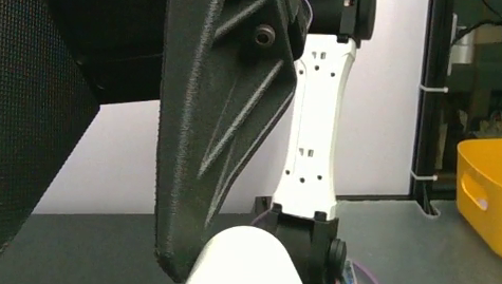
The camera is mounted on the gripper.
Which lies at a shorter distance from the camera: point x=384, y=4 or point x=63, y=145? Point x=63, y=145
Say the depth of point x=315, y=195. 480mm
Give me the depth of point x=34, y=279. 631mm
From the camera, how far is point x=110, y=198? 837mm
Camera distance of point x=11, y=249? 697mm
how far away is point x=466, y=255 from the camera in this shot 689mm
